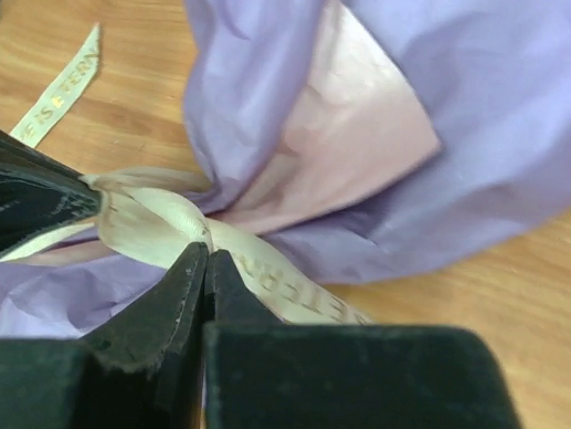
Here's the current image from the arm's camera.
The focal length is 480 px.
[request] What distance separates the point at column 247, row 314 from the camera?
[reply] approximately 9.0 centimeters
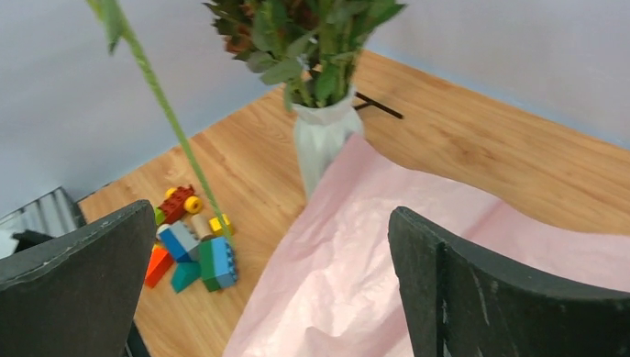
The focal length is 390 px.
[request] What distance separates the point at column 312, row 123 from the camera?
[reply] approximately 41.4 centimeters
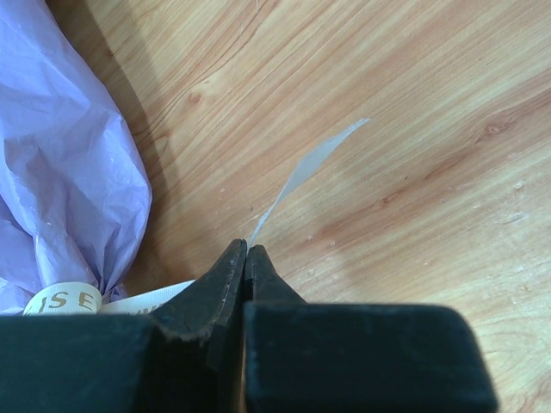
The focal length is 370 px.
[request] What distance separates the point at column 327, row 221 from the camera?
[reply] approximately 19.2 centimeters
